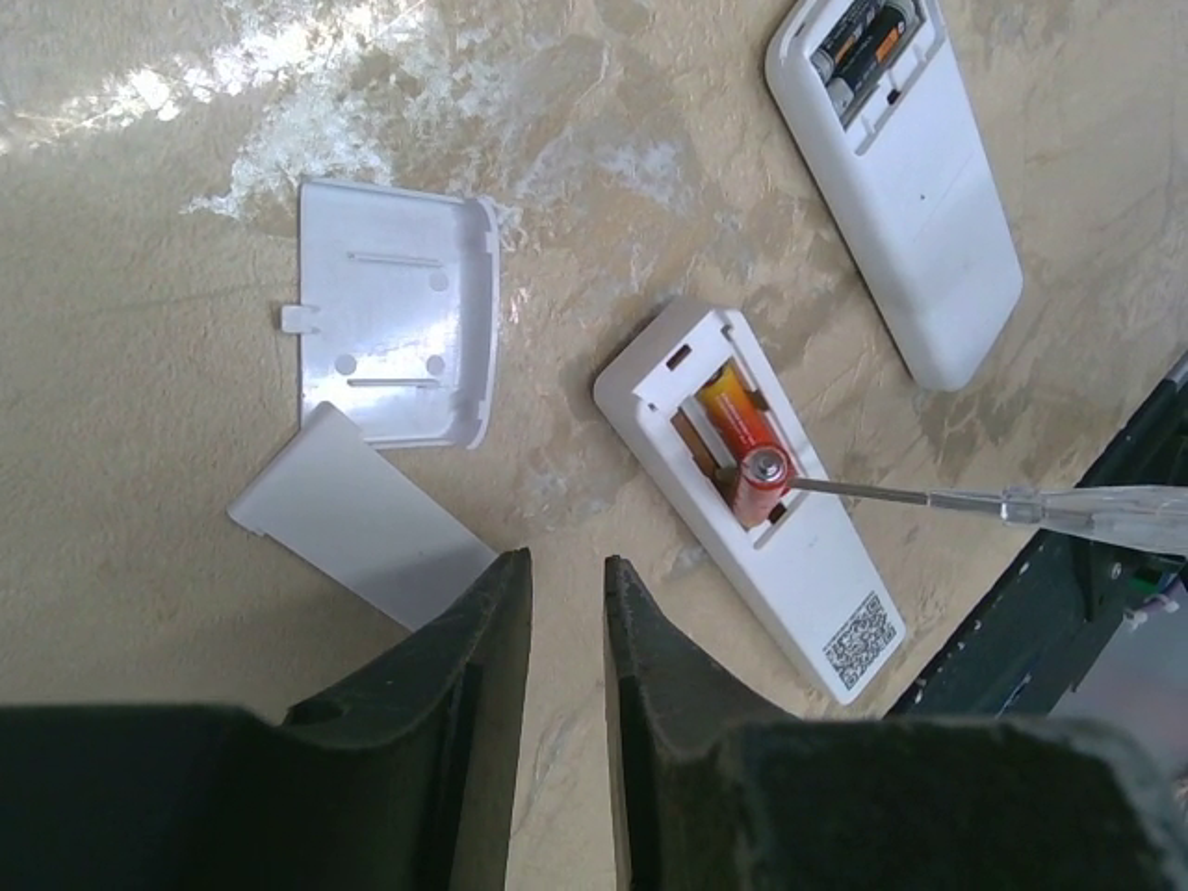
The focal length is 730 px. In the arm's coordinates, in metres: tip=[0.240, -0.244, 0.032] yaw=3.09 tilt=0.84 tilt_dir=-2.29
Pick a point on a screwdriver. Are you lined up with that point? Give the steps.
Screwdriver: pixel (1144, 518)
Going straight down, the gripper lands at: (511, 539)
Offset right in the picture ~ 0.095 m
Offset up in the picture ~ 0.012 m
Picture right, in the arm's axes = (cos(yaw), sin(yaw)) = (cos(3.09), sin(3.09)) = (-0.999, 0.052)
Picture up, in the arm's axes = (-sin(yaw), cos(yaw)) = (-0.052, -0.999)
Move = offset right * picture right + offset up * picture up = 0.095 * (-0.999, 0.052) + 0.012 * (-0.052, -0.999) = (-0.096, -0.007) m
Target = tip + move = (0.240, -0.244) + (-0.096, -0.007) = (0.144, -0.251) m
Distance to move = sqrt((-0.096)**2 + (-0.007)**2) = 0.096 m
Lined up (within 0.02 m)? 0.096 >= 0.02, so no
